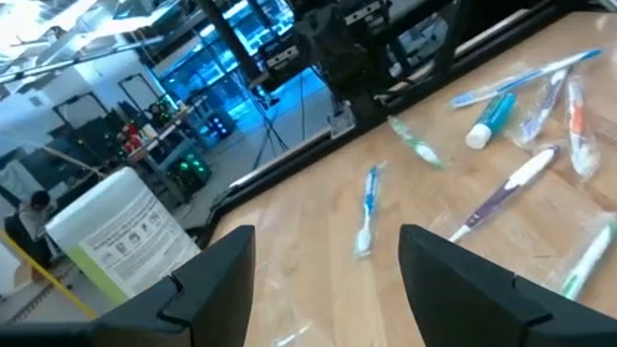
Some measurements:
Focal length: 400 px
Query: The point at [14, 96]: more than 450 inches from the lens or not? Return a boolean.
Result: false
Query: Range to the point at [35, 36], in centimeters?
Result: 443.0
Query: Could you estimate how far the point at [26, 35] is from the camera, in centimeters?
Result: 431.8
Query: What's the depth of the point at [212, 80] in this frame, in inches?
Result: 201.2
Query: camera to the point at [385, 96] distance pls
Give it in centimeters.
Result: 78.6
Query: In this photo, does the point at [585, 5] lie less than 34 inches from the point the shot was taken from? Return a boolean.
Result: true
